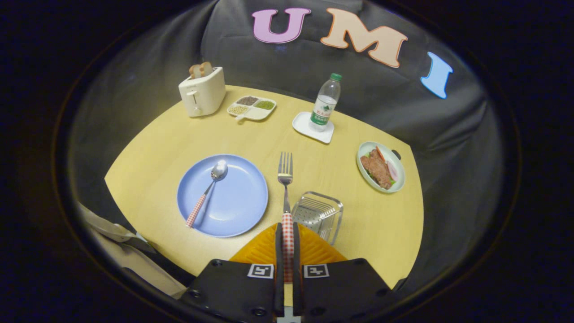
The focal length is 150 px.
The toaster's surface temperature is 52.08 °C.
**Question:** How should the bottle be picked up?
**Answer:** Upright, gripping its sides gently

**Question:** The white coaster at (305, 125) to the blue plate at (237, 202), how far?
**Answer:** 0.349 m

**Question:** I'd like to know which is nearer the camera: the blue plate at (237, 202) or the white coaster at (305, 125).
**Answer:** the blue plate

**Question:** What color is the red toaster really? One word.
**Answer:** White

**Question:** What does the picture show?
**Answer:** A gripper holds a fork over a wooden table set with plates, a spoon, a wire basket, a bottle, a toaster and food, with colorful letters on the dark backdrop.

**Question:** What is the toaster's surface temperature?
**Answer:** The toaster's surface temperature is 52.08 °C.

